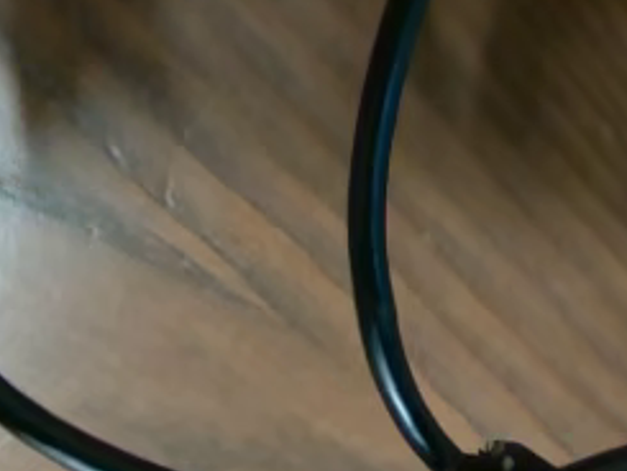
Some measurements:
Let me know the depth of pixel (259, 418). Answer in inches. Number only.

6.4

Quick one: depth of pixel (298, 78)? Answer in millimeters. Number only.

127

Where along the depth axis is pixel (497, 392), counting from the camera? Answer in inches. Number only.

6.8

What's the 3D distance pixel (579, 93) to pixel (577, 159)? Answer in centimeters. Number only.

1.2

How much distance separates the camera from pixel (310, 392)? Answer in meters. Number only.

0.162

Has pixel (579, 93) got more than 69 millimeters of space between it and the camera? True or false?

true

